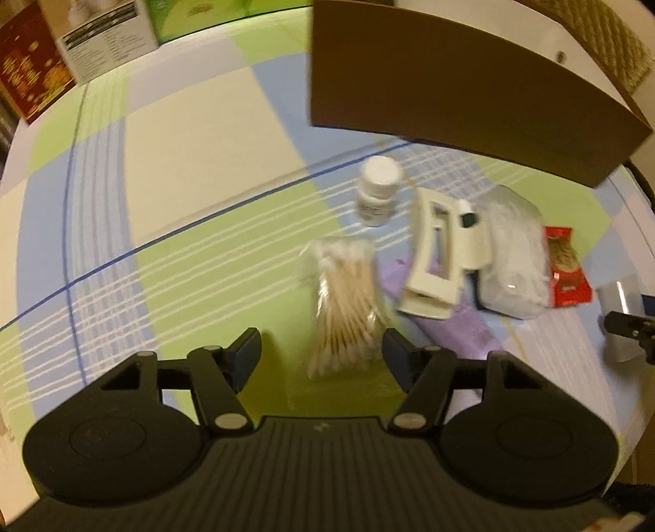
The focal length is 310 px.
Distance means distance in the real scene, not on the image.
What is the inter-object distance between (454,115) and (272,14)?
1.091ft

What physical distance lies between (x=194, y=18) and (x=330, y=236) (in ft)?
1.237

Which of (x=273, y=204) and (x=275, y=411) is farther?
(x=273, y=204)

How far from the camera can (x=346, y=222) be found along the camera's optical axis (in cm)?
21.0

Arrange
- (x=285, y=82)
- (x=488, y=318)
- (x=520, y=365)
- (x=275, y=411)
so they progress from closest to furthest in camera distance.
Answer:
(x=520, y=365)
(x=275, y=411)
(x=488, y=318)
(x=285, y=82)

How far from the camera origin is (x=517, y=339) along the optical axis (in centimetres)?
17.7

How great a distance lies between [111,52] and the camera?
26.4 centimetres

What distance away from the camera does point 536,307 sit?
0.163 metres

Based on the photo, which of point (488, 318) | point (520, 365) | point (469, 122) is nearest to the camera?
point (520, 365)

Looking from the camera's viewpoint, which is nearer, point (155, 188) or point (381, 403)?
point (381, 403)

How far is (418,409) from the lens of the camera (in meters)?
0.064

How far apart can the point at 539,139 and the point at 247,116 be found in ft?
0.871

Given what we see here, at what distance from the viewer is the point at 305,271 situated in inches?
7.67

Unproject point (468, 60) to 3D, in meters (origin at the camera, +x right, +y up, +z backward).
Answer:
(0.100, 0.135, -0.157)

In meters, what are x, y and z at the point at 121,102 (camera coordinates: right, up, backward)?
(-0.227, 0.179, -0.258)

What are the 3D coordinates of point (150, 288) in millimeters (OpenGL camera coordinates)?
(-117, -20, -186)

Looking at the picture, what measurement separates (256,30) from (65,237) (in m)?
0.341

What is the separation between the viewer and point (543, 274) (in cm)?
16.9

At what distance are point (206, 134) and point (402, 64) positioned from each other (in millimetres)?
170

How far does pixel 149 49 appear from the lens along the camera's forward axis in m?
0.296

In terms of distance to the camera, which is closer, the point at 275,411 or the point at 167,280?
the point at 275,411

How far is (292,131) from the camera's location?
0.240 m

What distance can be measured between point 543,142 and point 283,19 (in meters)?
0.368
